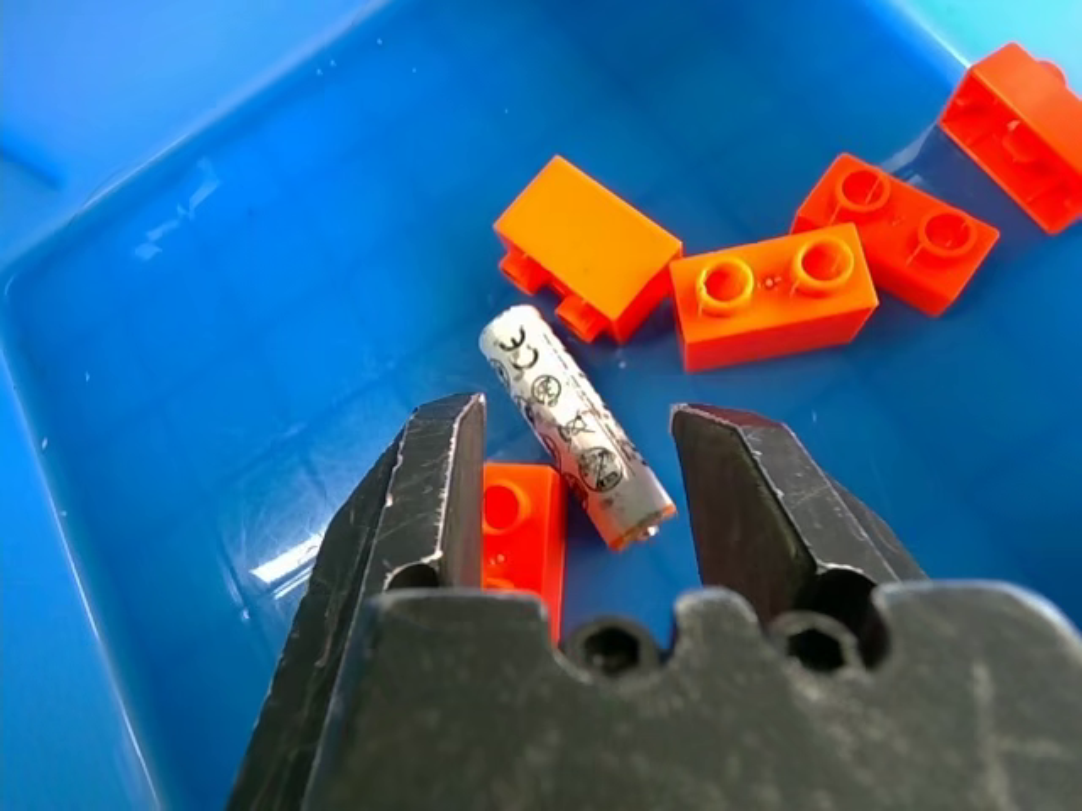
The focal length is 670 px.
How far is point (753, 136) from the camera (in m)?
0.146
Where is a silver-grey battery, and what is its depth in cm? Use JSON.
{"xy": [606, 473], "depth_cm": 11.8}
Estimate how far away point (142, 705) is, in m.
0.135
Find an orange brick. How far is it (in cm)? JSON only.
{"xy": [790, 294], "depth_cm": 11.5}
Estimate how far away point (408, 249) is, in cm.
15.6
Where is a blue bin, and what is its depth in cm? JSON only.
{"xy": [254, 195], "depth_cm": 16.9}
